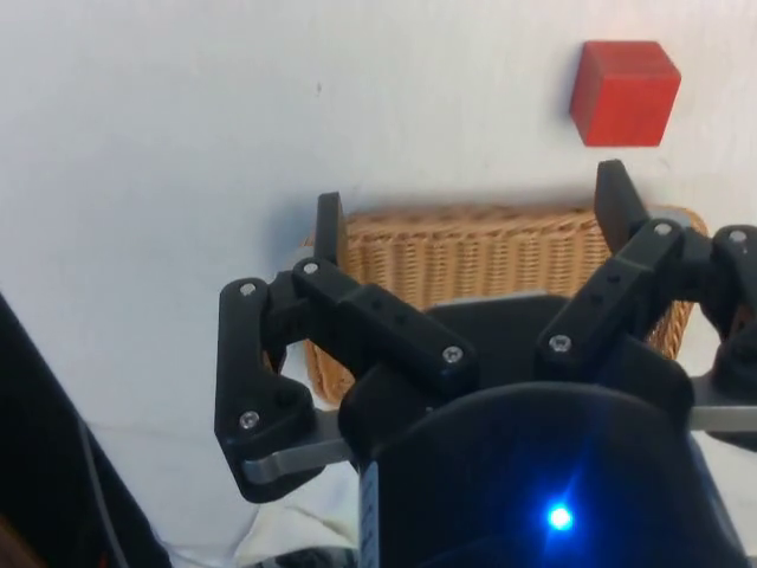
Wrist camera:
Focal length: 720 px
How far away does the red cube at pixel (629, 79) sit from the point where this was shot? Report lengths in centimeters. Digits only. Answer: 43.6
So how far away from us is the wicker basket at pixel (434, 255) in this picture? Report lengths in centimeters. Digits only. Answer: 57.0
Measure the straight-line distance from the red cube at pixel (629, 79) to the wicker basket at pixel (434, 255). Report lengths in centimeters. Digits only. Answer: 19.7
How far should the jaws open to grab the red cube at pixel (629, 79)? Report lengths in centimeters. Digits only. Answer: 6.6
